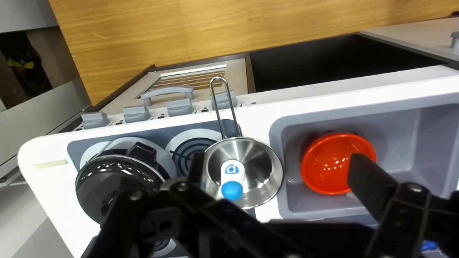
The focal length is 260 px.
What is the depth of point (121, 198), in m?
0.11
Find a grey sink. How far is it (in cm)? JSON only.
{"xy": [392, 145], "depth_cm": 44.1}
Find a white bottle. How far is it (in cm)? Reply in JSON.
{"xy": [232, 173], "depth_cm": 34.8}
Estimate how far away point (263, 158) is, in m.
0.37
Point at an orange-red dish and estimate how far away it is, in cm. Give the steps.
Location: (326, 161)
Endpoints: (311, 189), (357, 135)
Apparent size = √((357 − 311)² + (189 − 135)²) = 71 px
Actual size ≈ 11.0 cm
Distance = focal length × actual size ÷ apparent size = 260 × 11.0 ÷ 71 = 40.3 cm
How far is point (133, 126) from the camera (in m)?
0.36
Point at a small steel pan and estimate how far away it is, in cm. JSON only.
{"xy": [263, 157], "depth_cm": 37.3}
